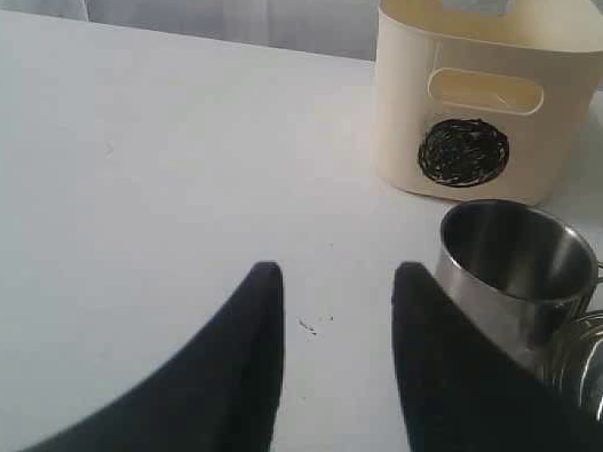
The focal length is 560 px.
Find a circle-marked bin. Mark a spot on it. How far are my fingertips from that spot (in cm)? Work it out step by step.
Where the fingertips would meet: at (339, 302), depth: about 12.0 cm
Circle-marked bin: at (484, 94), depth: about 63.8 cm
Forward = object depth - fingertip depth = 63.8 - 12.0 = 51.8 cm
Right of the fingertips: about 17.1 cm
Down from the fingertips: about -9.7 cm
Straight-line distance = sqrt(forward^2 + right^2 + down^2) = sqrt(51.8^2 + 17.1^2 + (-9.7)^2) = 55.4 cm
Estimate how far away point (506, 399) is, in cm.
6.9
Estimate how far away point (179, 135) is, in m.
0.52
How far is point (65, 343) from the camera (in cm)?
31.0
